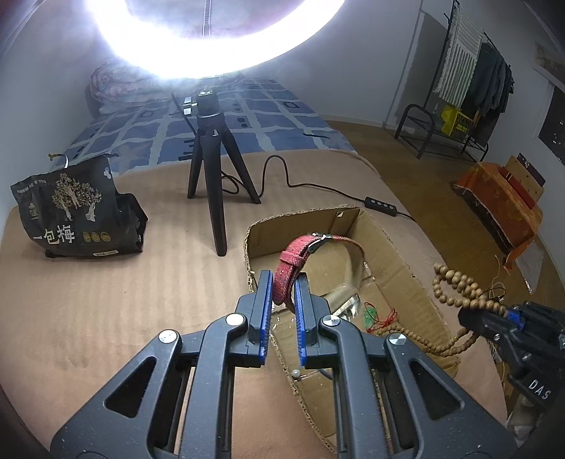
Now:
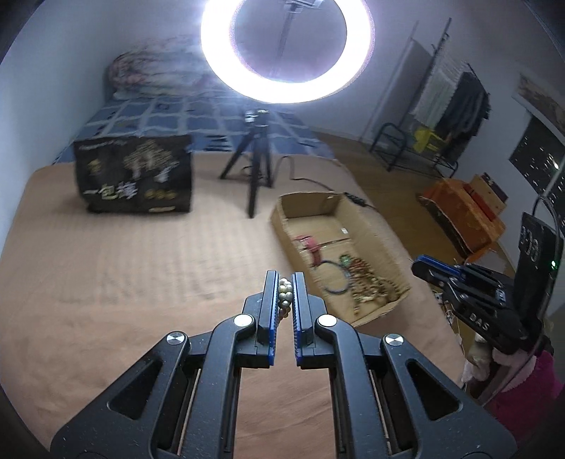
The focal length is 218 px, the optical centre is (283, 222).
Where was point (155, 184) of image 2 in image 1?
[89, 224]
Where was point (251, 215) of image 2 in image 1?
[220, 252]
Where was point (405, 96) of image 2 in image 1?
[425, 74]
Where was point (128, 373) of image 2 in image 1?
on the gripper
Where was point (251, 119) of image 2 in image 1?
[191, 110]
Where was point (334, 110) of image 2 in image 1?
[351, 96]
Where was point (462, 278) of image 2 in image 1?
moved
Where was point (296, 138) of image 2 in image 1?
[301, 129]
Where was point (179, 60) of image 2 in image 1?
hidden
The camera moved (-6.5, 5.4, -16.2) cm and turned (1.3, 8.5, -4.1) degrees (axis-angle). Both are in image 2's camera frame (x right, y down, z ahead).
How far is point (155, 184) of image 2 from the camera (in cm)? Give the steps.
Match in image 1: (89, 224)
Lens distortion: too large to triangulate
Depth ~ 32.1 cm
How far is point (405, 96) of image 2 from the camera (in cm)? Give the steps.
Match in image 1: (425, 74)
Lens distortion: too large to triangulate
Depth ~ 175.9 cm
